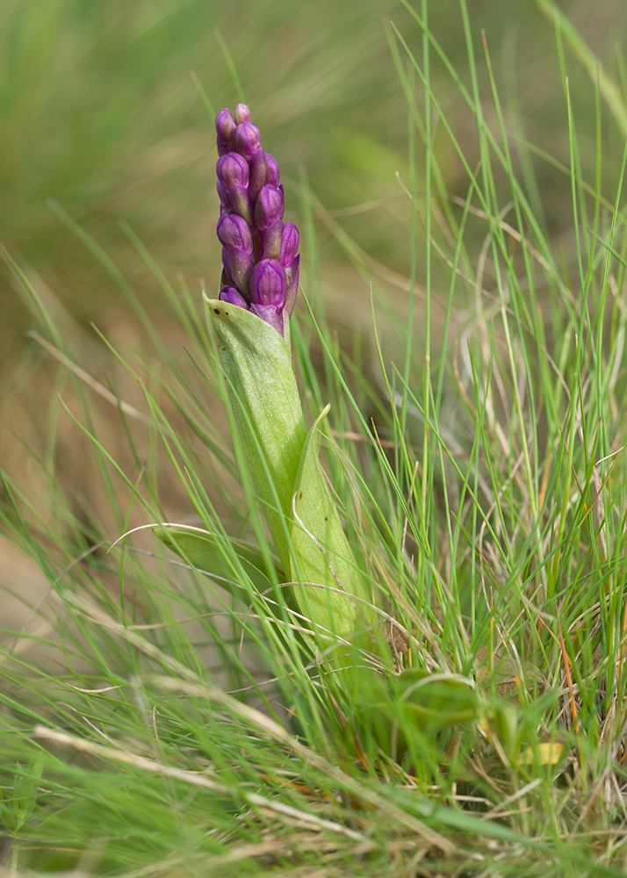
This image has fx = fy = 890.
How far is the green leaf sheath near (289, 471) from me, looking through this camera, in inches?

The depth is 7.3 inches.

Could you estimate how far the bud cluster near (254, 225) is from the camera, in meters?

It's 0.181 meters away.

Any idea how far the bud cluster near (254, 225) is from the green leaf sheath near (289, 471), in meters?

roughly 0.051 meters

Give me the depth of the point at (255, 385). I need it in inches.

Depth: 7.1 inches.

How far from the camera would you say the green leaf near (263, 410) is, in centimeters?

Somewhere near 18.2 centimeters.

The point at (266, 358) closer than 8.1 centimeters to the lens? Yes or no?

no

